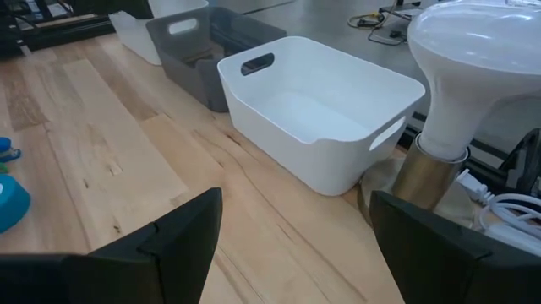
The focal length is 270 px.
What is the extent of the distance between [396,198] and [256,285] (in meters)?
0.159

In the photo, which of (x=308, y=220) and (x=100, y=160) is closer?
(x=308, y=220)

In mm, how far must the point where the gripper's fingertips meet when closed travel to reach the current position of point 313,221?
156

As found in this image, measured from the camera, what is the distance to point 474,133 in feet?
0.619

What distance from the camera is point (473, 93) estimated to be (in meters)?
0.153

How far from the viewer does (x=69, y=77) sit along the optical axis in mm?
468

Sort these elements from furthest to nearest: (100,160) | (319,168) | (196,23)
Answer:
(196,23)
(100,160)
(319,168)

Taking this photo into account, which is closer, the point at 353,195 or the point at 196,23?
the point at 353,195

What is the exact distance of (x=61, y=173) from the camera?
30.3 centimetres

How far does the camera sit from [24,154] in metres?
0.327

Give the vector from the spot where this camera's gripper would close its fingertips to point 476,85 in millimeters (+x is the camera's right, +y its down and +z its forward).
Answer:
(98, -54, 35)

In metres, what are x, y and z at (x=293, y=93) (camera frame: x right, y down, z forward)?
(0.034, -0.090, 0.413)

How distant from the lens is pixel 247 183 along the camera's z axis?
11.45 inches

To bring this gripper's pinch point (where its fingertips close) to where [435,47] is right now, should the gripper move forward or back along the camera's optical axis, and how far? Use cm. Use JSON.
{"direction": "forward", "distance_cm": 3.8}

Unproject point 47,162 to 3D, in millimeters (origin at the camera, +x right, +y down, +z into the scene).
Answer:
(-259, 11, 316)

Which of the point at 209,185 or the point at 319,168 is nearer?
the point at 319,168

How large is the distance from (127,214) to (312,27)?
3.226 m

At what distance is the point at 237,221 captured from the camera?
0.257 metres

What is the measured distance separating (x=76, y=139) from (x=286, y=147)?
0.890 ft

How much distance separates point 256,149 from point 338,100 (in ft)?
0.426

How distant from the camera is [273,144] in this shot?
29.5 centimetres

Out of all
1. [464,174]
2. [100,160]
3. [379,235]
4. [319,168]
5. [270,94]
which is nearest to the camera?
[379,235]

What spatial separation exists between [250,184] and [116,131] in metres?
0.202

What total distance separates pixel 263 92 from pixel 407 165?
22.4cm

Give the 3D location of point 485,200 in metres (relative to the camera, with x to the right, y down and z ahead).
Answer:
(0.201, 0.044, 0.255)

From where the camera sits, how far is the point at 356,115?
1.158 ft

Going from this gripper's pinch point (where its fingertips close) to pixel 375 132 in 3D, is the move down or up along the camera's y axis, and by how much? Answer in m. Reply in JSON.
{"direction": "up", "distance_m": 0.036}
